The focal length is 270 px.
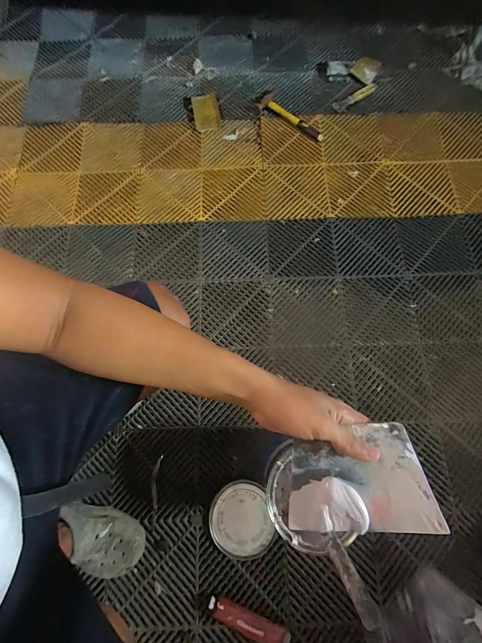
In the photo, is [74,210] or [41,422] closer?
[41,422]

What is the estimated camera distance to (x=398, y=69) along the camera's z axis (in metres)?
0.933

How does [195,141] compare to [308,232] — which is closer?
[308,232]

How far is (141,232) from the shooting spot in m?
0.821

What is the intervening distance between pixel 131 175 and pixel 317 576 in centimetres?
119.5

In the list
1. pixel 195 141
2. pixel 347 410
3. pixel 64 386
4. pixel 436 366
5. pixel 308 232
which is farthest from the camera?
pixel 195 141

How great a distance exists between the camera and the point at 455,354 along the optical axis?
720 mm

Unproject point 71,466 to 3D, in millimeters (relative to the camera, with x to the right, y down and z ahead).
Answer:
(-228, 195, 363)

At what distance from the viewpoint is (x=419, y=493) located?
267 millimetres

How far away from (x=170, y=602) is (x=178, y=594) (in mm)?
21

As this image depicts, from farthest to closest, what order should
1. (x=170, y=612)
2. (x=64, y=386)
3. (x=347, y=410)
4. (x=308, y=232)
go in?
(x=308, y=232) > (x=170, y=612) > (x=64, y=386) > (x=347, y=410)

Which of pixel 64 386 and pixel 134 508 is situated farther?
pixel 134 508

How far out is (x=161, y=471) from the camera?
2.181 feet

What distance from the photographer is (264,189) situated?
34.09 inches

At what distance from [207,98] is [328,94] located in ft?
1.430

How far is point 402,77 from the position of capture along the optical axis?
93.2cm

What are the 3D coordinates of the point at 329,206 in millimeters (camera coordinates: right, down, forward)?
(277, -359, 840)

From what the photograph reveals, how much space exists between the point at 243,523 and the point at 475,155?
1.293 meters

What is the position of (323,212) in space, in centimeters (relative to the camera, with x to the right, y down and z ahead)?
(25.8, -34.0, 83.7)

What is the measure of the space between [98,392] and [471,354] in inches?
34.82

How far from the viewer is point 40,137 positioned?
0.906 m

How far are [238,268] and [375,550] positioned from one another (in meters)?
0.760

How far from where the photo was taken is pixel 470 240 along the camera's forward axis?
2.629 ft
